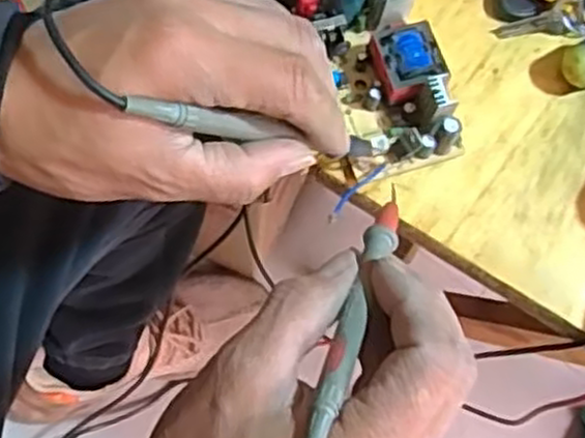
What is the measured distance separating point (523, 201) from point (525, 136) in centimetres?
3.4

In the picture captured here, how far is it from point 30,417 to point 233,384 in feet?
2.064

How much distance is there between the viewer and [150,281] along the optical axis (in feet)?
2.101

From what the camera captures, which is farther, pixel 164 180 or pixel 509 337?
pixel 509 337

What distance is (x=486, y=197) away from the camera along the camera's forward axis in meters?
0.371

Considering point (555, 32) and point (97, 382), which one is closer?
point (555, 32)

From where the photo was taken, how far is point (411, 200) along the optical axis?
1.212 feet

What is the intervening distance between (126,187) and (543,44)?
9.20 inches

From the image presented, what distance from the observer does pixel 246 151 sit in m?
0.299

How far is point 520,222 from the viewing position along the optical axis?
36.9cm

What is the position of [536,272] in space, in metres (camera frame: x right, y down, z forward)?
(0.113, 0.025, 0.362)

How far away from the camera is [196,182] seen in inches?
11.44

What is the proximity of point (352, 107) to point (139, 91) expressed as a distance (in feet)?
0.450

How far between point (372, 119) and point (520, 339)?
0.367 m

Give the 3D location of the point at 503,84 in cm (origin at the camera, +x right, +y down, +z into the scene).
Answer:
(10.6, -6.8, 39.1)

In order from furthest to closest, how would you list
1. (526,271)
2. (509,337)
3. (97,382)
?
1. (97,382)
2. (509,337)
3. (526,271)

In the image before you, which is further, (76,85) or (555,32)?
(555,32)

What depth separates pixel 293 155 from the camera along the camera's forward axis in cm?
30.7

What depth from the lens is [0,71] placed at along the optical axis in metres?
0.273

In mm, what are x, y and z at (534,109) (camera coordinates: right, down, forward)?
(121, -55, 387)

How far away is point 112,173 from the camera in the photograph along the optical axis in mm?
283

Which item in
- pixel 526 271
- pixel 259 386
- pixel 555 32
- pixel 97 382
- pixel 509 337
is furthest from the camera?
pixel 97 382
